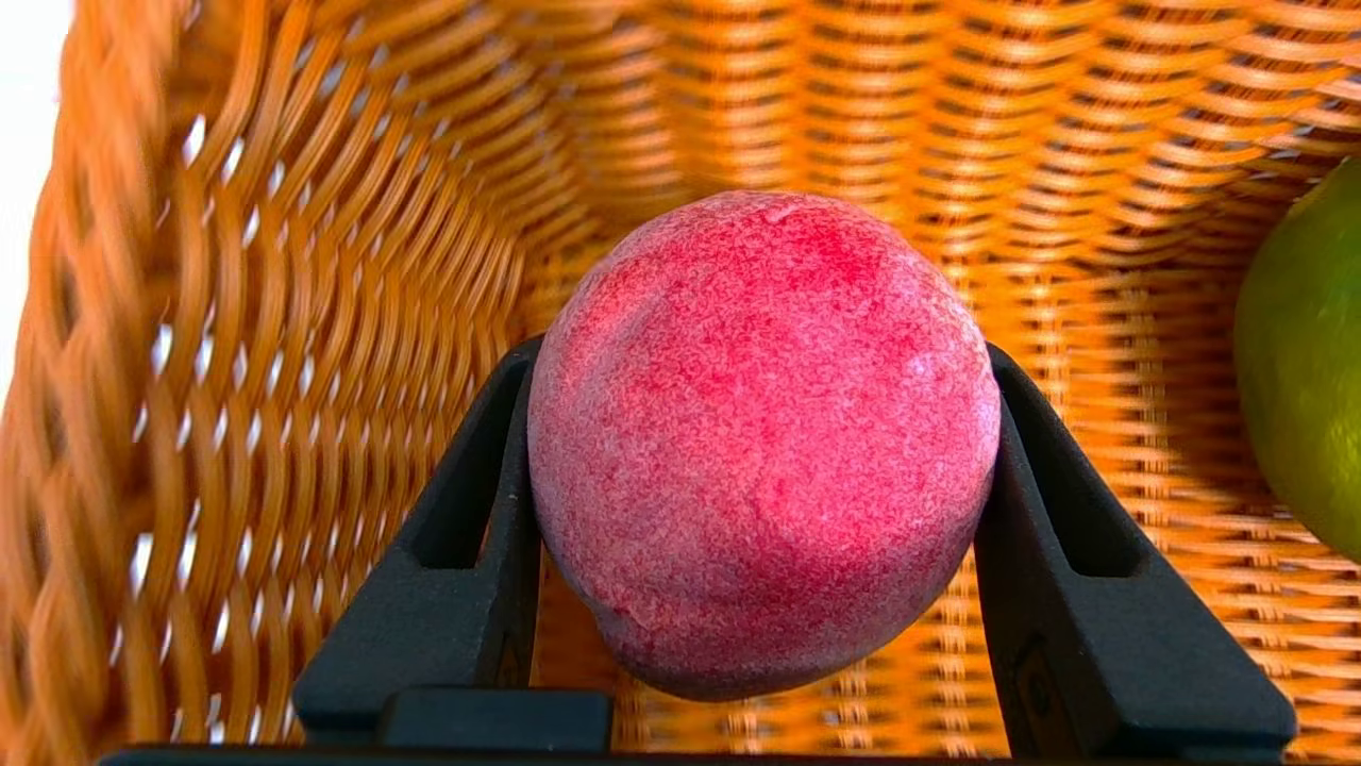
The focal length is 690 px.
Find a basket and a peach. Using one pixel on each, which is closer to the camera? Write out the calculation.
Basket: pixel (352, 177), depth ≈ 11.1 cm
Peach: pixel (768, 405), depth ≈ 8.6 cm
Depths: 8.6 < 11.1
Closer to the camera: peach
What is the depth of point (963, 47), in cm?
11.4
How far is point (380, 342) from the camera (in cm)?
12.1
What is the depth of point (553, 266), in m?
0.159
